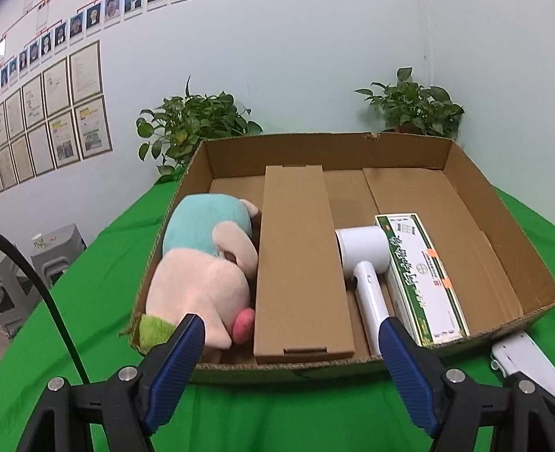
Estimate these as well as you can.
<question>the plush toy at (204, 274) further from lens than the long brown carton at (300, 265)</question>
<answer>nope</answer>
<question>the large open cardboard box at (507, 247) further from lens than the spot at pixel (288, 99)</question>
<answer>nope</answer>
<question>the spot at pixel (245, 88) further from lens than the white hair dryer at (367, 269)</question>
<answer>yep</answer>
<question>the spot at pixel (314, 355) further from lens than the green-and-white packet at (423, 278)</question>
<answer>nope</answer>
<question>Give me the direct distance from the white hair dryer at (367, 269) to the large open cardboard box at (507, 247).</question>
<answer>Straight line: 20.9 cm.</answer>
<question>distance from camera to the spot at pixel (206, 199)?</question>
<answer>It's roughly 27.3 cm from the lens.</answer>
